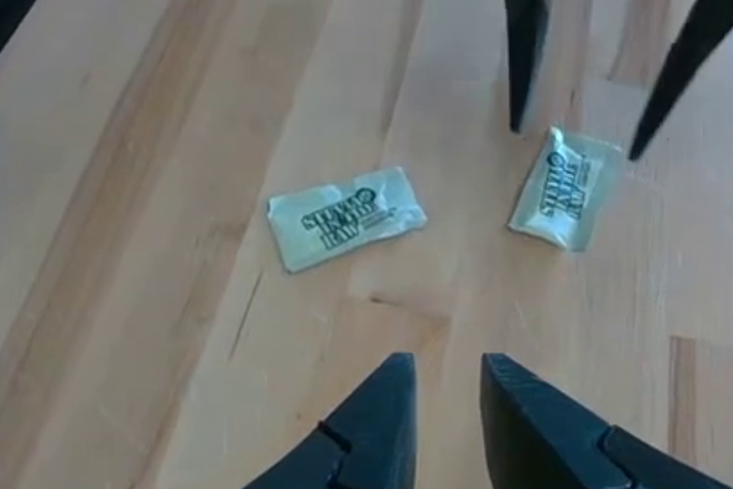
- From the image, estimate how long the packet near [334, 217] really is. Tell me briefly.
- The actual length of the packet near [334, 217] is close to 2.4 inches.
